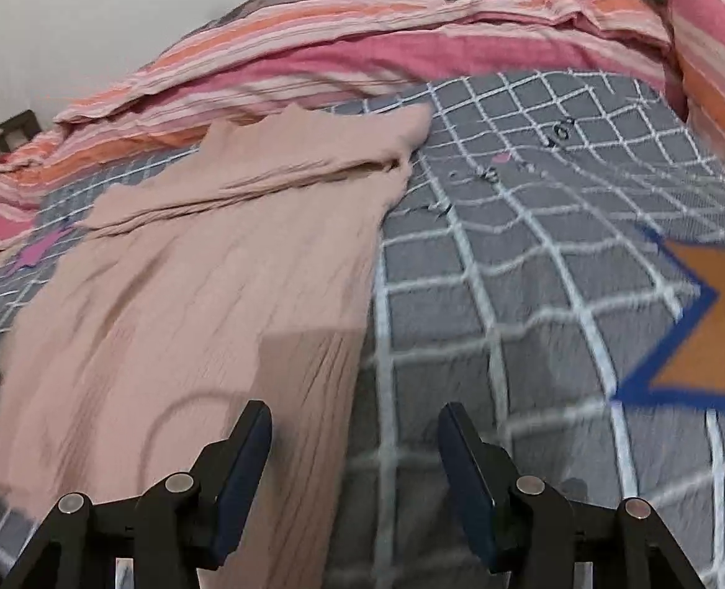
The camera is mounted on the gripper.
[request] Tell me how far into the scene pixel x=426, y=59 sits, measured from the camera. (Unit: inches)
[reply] 16.1 inches
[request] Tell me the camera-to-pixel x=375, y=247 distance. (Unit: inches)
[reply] 7.5 inches
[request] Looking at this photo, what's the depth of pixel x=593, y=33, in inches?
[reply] 13.6 inches
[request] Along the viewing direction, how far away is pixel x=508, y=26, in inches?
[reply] 14.9 inches
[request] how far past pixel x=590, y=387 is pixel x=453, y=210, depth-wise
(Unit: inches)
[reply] 4.1 inches
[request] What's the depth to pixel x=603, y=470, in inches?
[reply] 3.7 inches
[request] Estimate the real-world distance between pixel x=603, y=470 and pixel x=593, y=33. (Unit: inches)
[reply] 20.5 inches
